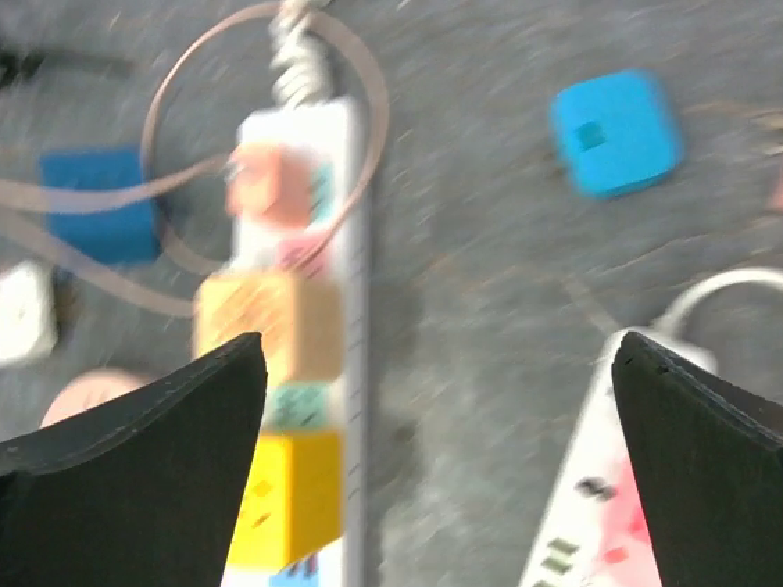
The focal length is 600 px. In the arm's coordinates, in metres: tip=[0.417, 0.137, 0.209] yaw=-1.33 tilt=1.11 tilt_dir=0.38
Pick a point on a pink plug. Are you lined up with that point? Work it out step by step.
Pink plug: pixel (626, 544)
Where the gripper would land if lowered straight down: (539, 377)
Offset right in the picture ≈ 0.042 m
Offset up in the picture ≈ -0.077 m
Picture right, in the arm's axes = (cos(yaw), sin(yaw)) = (cos(-1.33), sin(-1.33)) = (0.238, -0.971)
Picture up, in the arm's axes = (-sin(yaw), cos(yaw)) = (0.971, 0.238)
Move = offset right * picture right + offset up * picture up = 0.042 * (0.238, -0.971) + (-0.077) * (0.971, 0.238) = (-0.065, -0.059) m
Goal = tip + move = (0.417, 0.137) + (-0.065, -0.059) = (0.352, 0.078) m
Distance to move = sqrt((-0.065)^2 + (-0.059)^2) = 0.088 m
Lined up (within 0.02 m)? 0.088 >= 0.02, so no
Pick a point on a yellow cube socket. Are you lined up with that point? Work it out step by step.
Yellow cube socket: pixel (290, 507)
Where the gripper would land if lowered straight down: (539, 377)
Offset right in the picture ≈ -0.107 m
Offset up in the picture ≈ -0.061 m
Picture right, in the arm's axes = (cos(yaw), sin(yaw)) = (cos(-1.33), sin(-1.33)) = (0.238, -0.971)
Picture up, in the arm's axes = (-sin(yaw), cos(yaw)) = (0.971, 0.238)
Move = offset right * picture right + offset up * picture up = -0.107 * (0.238, -0.971) + (-0.061) * (0.971, 0.238) = (-0.085, 0.089) m
Goal = tip + move = (0.417, 0.137) + (-0.085, 0.089) = (0.332, 0.226) m
Distance to move = sqrt((-0.085)^2 + 0.089^2) = 0.123 m
Lined up (within 0.02 m)? 0.123 >= 0.02, so no
